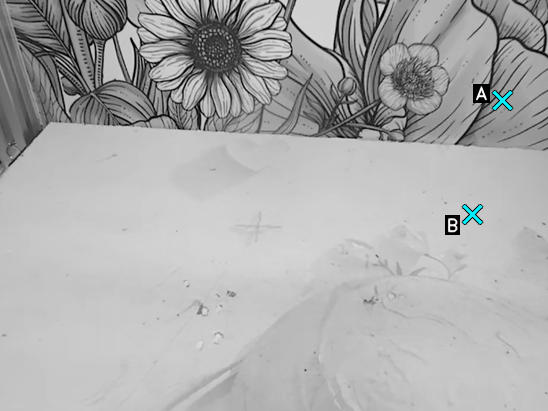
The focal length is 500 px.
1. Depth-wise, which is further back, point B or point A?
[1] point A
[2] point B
[1]
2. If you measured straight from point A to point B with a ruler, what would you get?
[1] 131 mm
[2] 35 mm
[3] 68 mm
[1]
